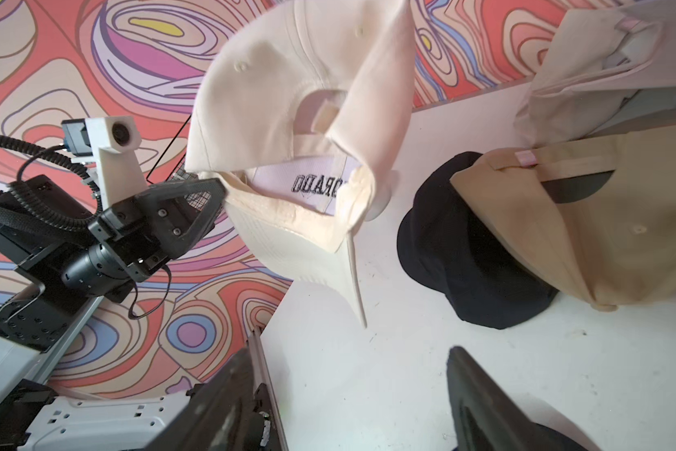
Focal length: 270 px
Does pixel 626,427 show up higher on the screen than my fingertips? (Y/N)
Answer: N.
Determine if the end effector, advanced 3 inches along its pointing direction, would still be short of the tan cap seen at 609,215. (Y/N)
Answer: Y.
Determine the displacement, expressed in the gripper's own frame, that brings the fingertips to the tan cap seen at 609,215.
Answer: Right: 9.1 inches, down: 1.2 inches and forward: 6.3 inches.
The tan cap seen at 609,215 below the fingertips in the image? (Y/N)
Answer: N.
